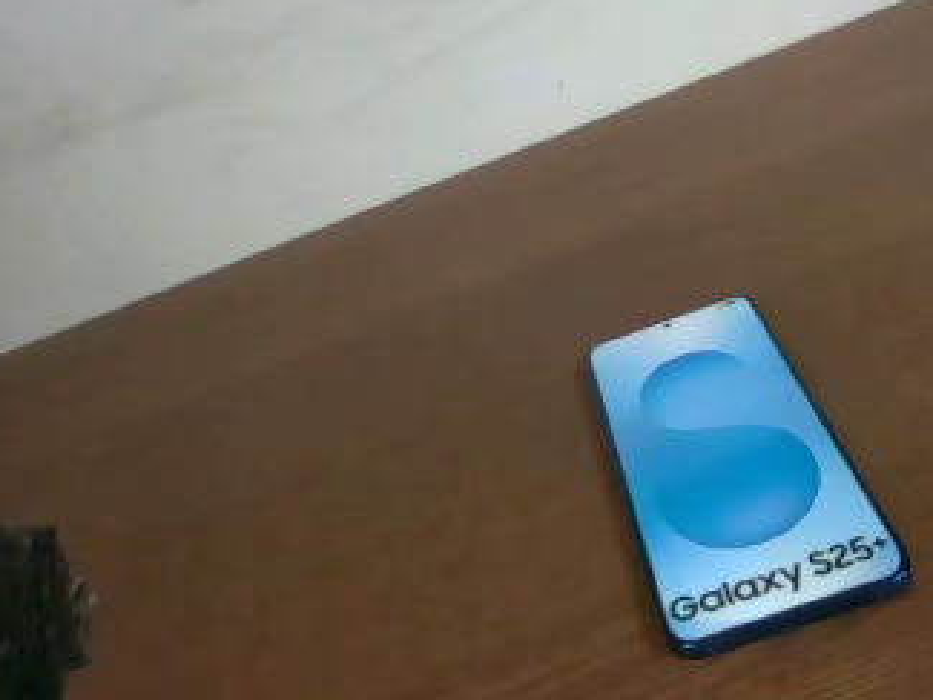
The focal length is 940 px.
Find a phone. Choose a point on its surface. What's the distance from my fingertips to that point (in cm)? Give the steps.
Where the fingertips would meet: at (521, 584), depth ≈ 9.5 cm
Phone: at (773, 552), depth ≈ 29.0 cm
Forward = object depth - fingertip depth = 29.0 - 9.5 = 19.5 cm
Right of the fingertips ≈ 7.7 cm
Down from the fingertips ≈ 5.9 cm
Straight-line distance = √(forward² + right² + down²) = √(19.5² + 7.7² + 5.9²) = 21.8 cm
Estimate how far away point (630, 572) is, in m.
0.31
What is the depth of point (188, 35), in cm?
55.8
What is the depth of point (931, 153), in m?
0.47
